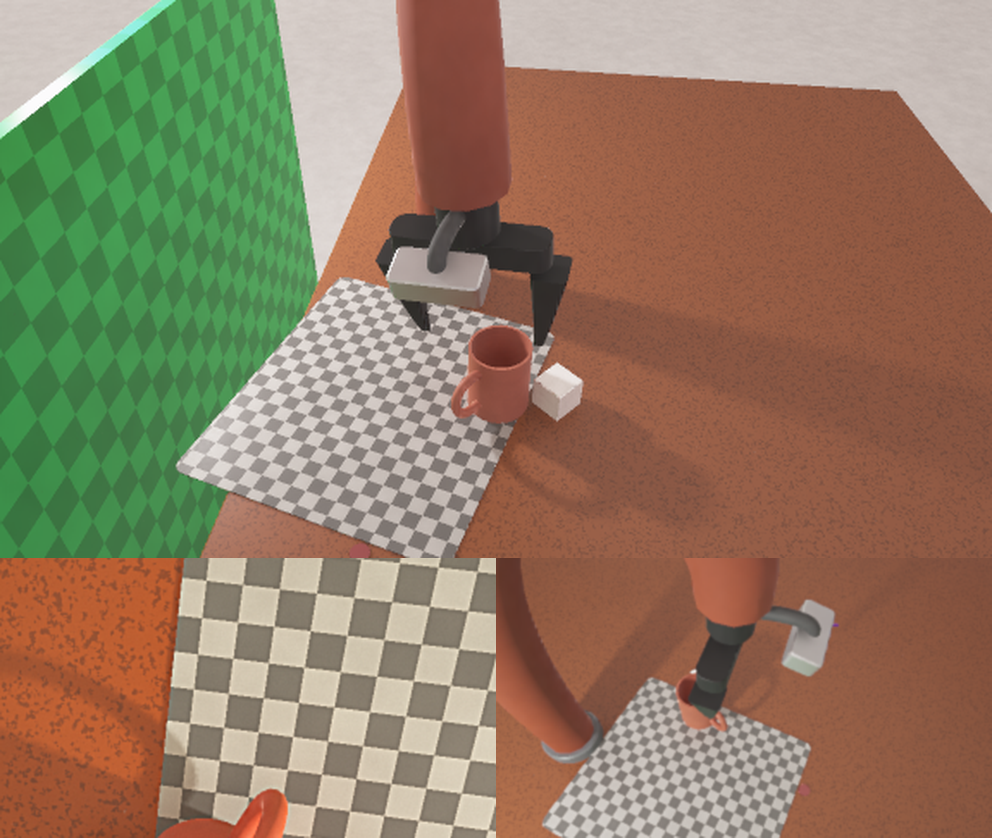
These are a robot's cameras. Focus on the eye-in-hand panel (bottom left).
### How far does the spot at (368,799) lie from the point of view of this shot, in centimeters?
27cm.

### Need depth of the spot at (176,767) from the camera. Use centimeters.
27cm.

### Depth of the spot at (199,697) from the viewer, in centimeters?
26cm.

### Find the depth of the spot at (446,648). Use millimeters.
260mm.

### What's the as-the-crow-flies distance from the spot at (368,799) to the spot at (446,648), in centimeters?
8cm.

